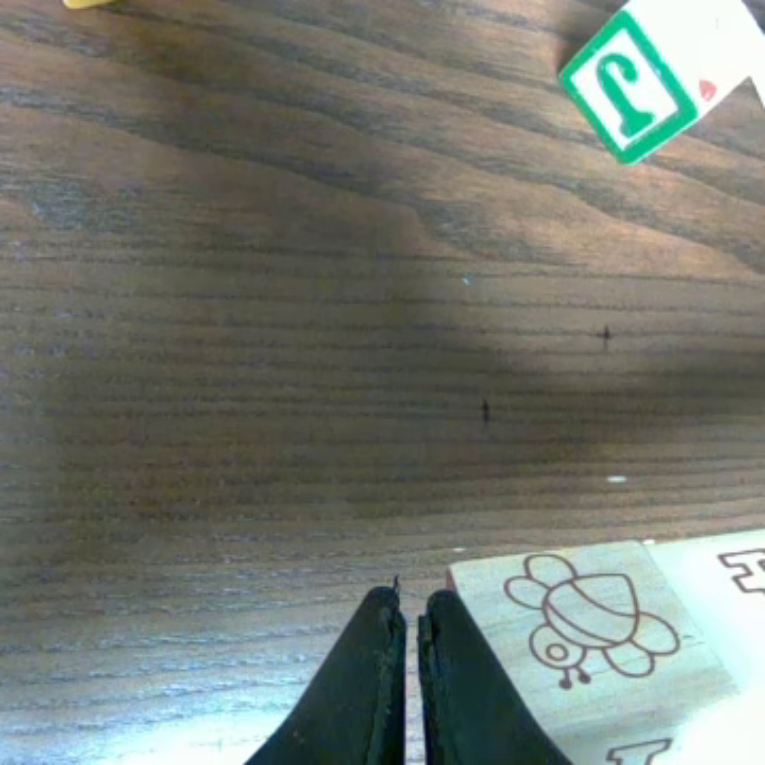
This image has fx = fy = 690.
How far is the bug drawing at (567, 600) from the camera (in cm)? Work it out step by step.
Physical size ≈ 2.0 cm
Edge pixels: (530, 558), (633, 676)
Size in the image = √((633 - 530)² + (676 - 558)²) = 157 px
Distance = focal length × physical size / size in the image = 690 × 2.0 / 157 = 8.8 cm
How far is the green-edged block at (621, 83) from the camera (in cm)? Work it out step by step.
Physical size ≈ 2.9 cm
Edge pixels: (591, 41), (663, 142)
Size in the image = √((663 - 591)² + (142 - 41)²) = 124 px
Distance = focal length × physical size / size in the image = 690 × 2.9 / 124 = 16.1 cm
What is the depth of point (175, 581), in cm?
13.4
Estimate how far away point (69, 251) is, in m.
0.134
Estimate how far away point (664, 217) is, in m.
0.182
